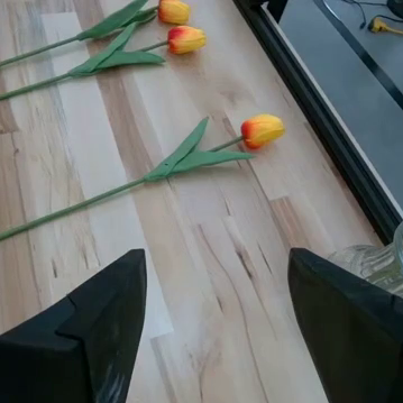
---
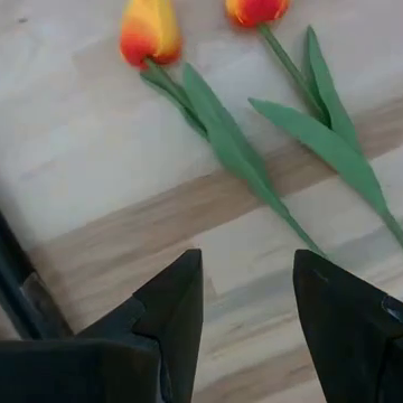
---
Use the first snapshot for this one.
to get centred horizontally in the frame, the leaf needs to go right.
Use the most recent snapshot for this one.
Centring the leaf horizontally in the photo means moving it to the left.
